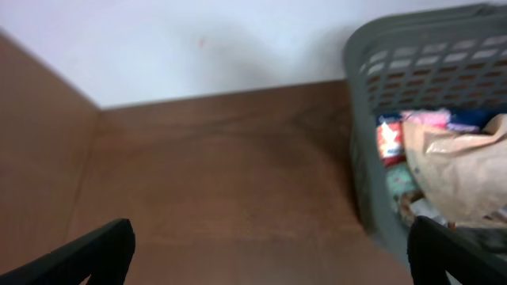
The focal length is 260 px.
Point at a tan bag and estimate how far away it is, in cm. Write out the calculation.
Pixel: (456, 161)
Edges: (455, 132), (455, 221)
Apparent size = 221 - 132 = 89 px
Real size ~ 13.3 cm
Depth = focal length * real size / apparent size = 260 * 13.3 / 89 = 38.9 cm
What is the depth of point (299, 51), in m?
0.541
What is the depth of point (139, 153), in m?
0.631
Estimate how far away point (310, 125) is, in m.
0.585
